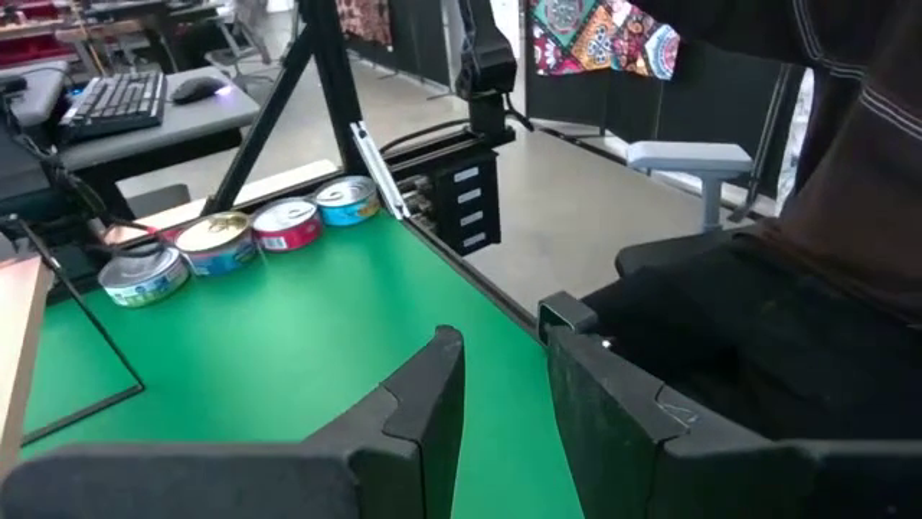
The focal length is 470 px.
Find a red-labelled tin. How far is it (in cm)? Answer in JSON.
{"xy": [285, 221], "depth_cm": 58.6}
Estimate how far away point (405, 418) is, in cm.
6.4
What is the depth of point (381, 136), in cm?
314.5
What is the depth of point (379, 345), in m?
0.433
